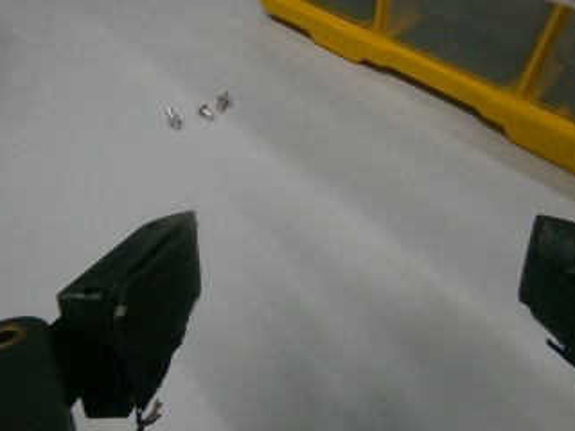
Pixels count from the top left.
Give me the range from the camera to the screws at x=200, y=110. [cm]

29.7 centimetres

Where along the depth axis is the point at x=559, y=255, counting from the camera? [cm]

7.5 centimetres

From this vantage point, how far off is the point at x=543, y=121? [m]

0.239 metres

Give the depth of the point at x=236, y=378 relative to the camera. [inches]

7.0 inches

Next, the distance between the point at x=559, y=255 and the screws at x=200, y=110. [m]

0.267 metres

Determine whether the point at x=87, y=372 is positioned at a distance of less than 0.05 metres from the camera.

No

